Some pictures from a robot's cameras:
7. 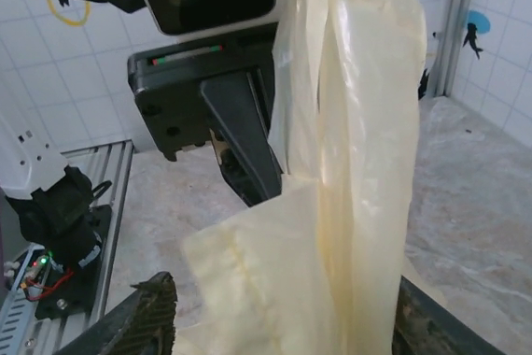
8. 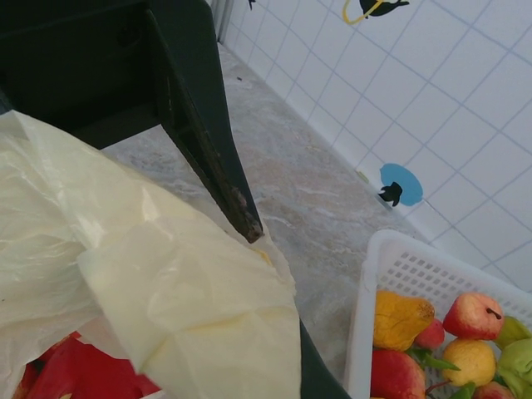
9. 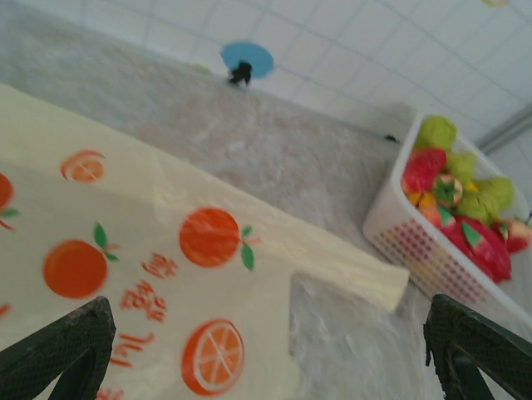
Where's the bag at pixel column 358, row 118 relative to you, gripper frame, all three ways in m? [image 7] Right 0.019 meters, up 0.043 meters, forward 0.011 meters
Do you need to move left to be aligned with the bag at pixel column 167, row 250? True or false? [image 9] True
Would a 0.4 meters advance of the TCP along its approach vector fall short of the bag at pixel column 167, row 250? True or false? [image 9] False
